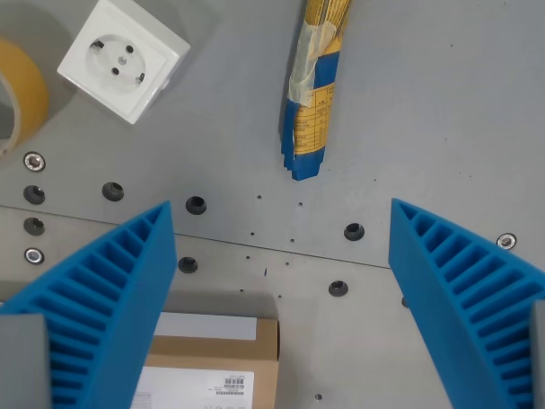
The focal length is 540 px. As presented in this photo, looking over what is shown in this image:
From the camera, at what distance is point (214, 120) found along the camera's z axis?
43.8cm

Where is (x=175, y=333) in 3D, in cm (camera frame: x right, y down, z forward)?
(-8.6, 11.5, 48.5)

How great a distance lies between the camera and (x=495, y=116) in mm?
435

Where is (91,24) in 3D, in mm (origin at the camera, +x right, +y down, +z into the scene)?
(-119, -118, 364)

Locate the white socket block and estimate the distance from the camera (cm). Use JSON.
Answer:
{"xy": [123, 56], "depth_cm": 38.5}

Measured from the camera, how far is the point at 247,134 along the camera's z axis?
1.451 feet

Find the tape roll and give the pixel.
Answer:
[12, 98]

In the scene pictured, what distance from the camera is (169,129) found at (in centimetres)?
44.2

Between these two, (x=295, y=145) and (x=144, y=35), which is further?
(x=295, y=145)

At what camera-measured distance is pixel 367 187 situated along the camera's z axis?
462 mm

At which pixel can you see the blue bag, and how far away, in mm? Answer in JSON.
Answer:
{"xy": [314, 89], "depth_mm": 394}

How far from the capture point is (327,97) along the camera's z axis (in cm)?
40.8

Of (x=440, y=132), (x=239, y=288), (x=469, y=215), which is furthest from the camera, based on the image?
(x=239, y=288)

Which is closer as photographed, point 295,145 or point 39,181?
point 295,145

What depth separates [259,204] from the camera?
1.539 ft

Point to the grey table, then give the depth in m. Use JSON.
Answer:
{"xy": [439, 98], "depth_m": 0.429}

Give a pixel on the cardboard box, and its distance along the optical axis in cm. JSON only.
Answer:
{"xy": [215, 368], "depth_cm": 46.3}

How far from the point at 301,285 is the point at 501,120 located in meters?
0.222

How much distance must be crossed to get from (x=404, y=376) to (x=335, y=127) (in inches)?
10.73

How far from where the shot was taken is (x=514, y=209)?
0.469m

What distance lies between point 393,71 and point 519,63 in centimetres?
9.5
